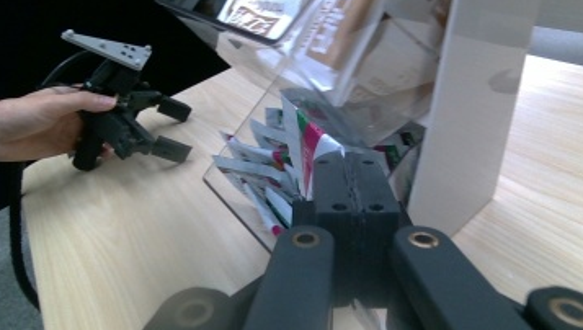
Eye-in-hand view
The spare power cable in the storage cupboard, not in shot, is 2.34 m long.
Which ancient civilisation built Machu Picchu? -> Machu Picchu was built by the Inca in the 15th century.
Estimate the camera's range to the spot at pixel (410,30). [centimeters] Round it. Number only. -> 15
What's the camera's distance to the spot at pixel (237,236) (centimeters)? Round it. Number only. -> 32
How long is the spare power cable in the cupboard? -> The spare power cable is 2.34 m long.
Which object has the greater depth, the spot at pixel (391,97) or the spot at pixel (23,59)? -> spot at pixel (23,59)
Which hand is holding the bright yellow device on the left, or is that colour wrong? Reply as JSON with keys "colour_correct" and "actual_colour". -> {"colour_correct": false, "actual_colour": "black"}
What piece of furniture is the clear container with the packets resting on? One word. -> Table
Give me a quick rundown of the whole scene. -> A black gripper reaches in from the bottom towards a clear plastic holder full of small packets, on a light wood-grain surface. On the left, a hand holds another black gripper-like device with a metal plate on top. More packets with brown on them sit behind clear plastic higher up.
So how far away from us is the dispenser at (471,87) in this picture (centimeters)? Round it. Number only. -> 19
